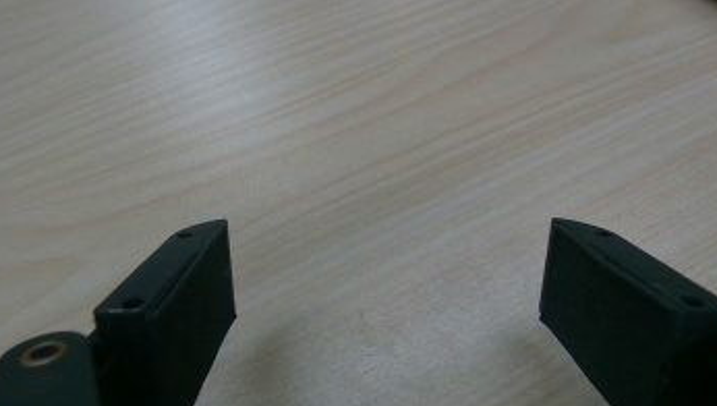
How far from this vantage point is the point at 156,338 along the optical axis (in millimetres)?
64

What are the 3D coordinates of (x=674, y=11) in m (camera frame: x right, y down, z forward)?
(0.127, -0.077, 0.183)

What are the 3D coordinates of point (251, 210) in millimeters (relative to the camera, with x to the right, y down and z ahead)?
(-33, 2, 138)

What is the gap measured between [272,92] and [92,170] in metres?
0.069

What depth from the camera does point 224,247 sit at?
0.092 metres

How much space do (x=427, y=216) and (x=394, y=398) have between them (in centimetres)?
5.2

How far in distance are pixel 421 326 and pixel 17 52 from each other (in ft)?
0.709

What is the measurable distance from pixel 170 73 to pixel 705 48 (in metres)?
0.205

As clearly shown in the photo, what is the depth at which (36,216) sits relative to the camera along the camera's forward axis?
5.60 inches

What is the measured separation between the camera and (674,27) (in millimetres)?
177

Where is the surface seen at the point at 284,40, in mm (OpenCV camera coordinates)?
(-31, -69, 191)

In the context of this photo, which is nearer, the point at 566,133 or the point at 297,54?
the point at 566,133

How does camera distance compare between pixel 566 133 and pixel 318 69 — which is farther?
pixel 318 69

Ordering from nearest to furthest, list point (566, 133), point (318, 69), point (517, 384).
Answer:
point (517, 384) < point (566, 133) < point (318, 69)

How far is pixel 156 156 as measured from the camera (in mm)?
155

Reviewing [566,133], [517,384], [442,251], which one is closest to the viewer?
[517,384]

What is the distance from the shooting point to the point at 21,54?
199 millimetres

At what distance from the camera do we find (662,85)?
0.519 ft

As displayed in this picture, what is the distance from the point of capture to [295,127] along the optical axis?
0.159 meters

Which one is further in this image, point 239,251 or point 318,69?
point 318,69

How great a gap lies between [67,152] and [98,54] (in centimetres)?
6.0

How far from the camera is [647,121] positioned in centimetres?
14.9

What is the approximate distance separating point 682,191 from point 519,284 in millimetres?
60
